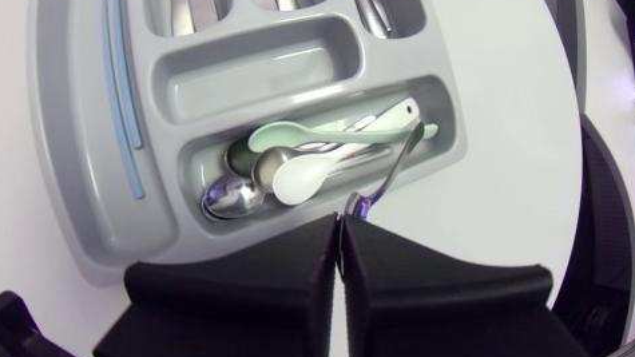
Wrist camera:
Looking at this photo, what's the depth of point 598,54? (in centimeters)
It's about 33.5 cm away.

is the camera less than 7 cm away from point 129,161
No.

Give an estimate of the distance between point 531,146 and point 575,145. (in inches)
Around 4.5 in.

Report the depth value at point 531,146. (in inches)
Around 10.6 in.

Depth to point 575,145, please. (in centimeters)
Looks like 29.7 cm.

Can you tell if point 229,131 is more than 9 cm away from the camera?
Yes.

